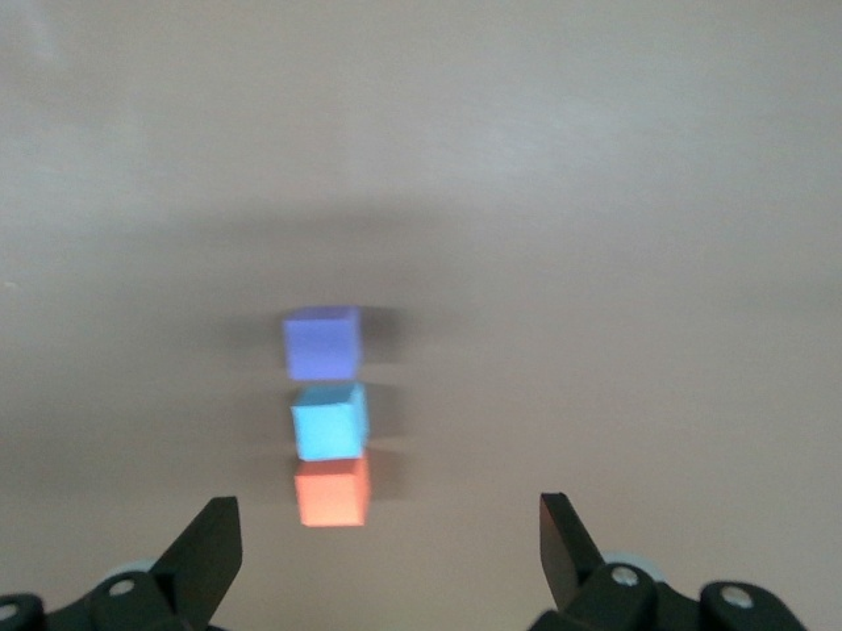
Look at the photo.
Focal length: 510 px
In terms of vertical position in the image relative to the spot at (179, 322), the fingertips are further down.
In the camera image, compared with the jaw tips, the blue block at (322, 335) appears higher.
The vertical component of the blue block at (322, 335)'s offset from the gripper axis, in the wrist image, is 0.005 m up.
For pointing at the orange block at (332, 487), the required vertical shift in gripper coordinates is down.
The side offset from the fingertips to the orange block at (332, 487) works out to 0.082 m to the left.
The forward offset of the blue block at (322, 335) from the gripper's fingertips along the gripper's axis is 0.323 m.
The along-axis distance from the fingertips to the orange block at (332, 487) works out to 0.352 m.
